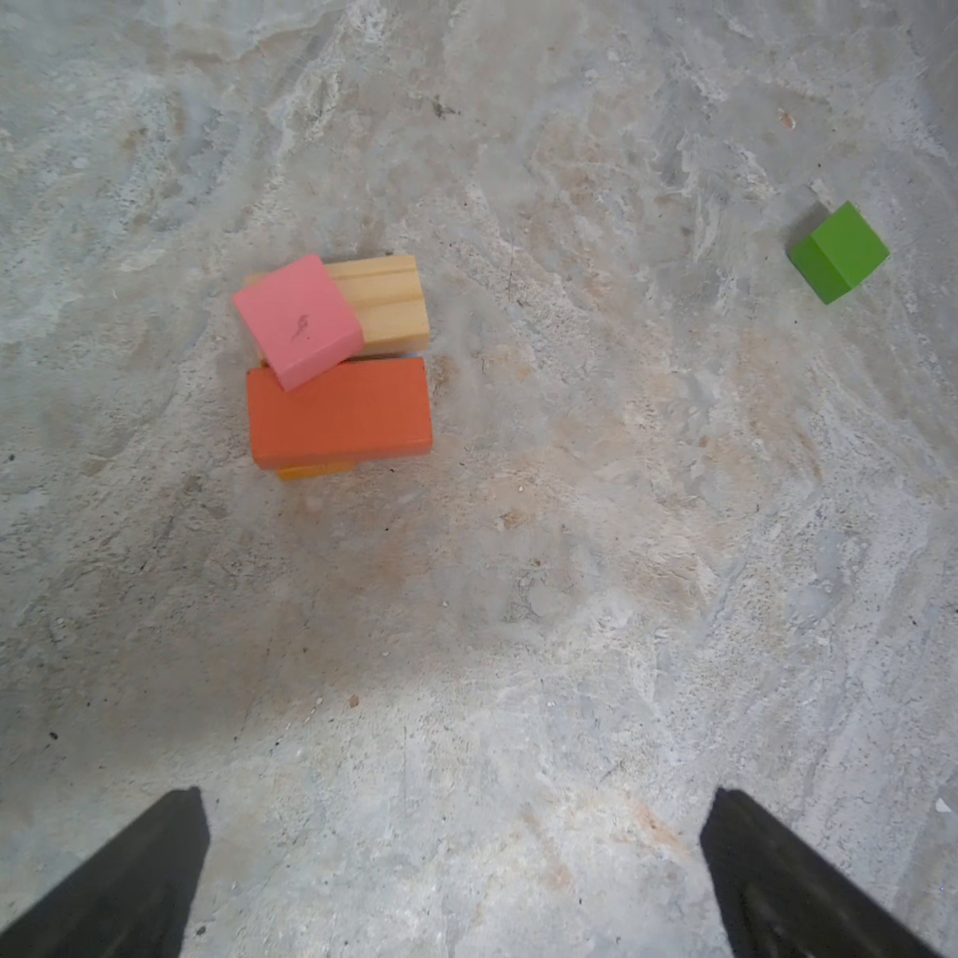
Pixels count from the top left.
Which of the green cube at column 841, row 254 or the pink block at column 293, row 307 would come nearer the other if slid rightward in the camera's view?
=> the pink block
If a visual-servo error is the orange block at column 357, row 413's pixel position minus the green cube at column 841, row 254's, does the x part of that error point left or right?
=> left
